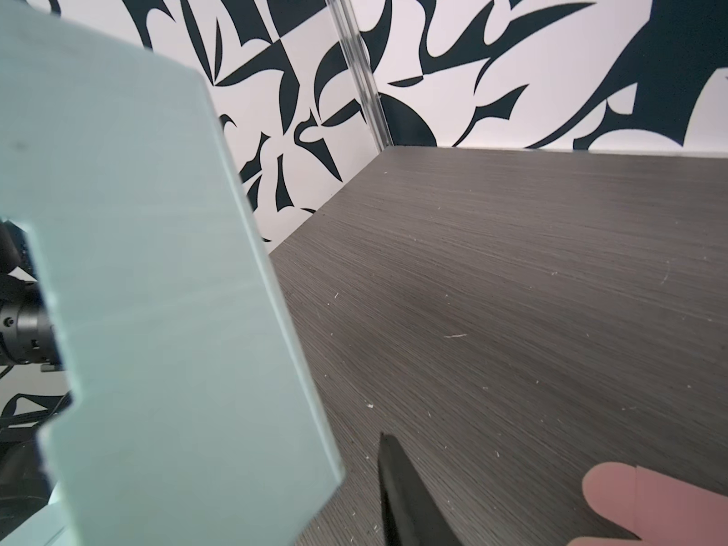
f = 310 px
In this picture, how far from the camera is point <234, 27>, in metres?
0.539m

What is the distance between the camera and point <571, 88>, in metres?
0.474m

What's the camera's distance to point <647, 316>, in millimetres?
293mm

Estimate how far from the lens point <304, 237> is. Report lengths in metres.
0.621m

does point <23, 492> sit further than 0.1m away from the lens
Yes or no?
Yes

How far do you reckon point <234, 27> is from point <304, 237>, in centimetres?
37.8cm

